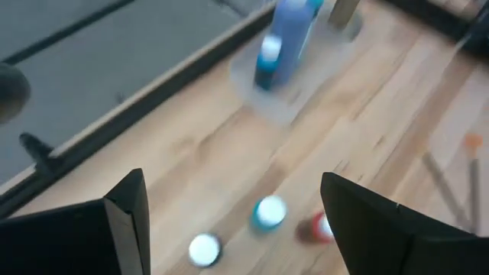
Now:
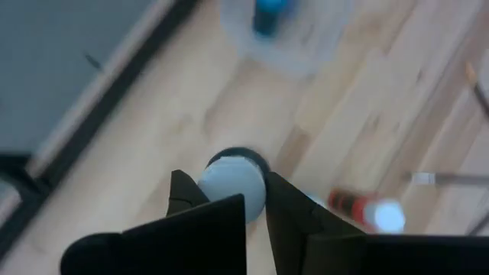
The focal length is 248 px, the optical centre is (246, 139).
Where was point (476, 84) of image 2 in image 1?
[426, 155]
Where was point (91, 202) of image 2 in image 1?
[89, 191]
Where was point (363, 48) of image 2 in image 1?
[336, 114]
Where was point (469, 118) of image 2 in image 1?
[422, 180]
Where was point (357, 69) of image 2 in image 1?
[330, 127]
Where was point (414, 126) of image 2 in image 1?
[375, 179]
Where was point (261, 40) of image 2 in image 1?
[259, 92]
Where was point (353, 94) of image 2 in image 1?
[325, 145]
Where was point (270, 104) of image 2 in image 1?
[258, 141]
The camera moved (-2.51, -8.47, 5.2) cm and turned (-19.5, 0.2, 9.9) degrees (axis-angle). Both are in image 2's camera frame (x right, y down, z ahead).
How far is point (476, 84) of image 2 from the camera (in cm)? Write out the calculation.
In image 1: (426, 155)
Lens distortion: small
Corrected for the turn = (426, 155) rotated by (19.5, -0.2, -9.9) degrees = (428, 35)
Parallax in y = 35 - 84 = -49 px
Pixels from centre = 35 - 139 = -104 px
Depth = (focal length * move down - pixels from centre * move ahead) / parallax = (248 * (-8.47) - (-104) * 5.2) / (-49) = (-2100.56 - (-540.8)) / (-49) = -1559.76 / (-49) = 31.8 cm
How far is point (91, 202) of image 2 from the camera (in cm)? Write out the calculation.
In image 1: (89, 191)
Lens distortion: small
Corrected for the turn = (89, 191) rotated by (19.5, -0.2, -9.9) degrees = (96, 132)
Parallax in y = 132 - 202 = -70 px
Pixels from centre = 132 - 139 = -7 px
Depth = (focal length * move down - pixels from centre * move ahead) / parallax = (248 * (-8.47) - (-7) * 5.2) / (-70) = (-2100.56 - (-36.4)) / (-70) = -2064.16 / (-70) = 29.5 cm
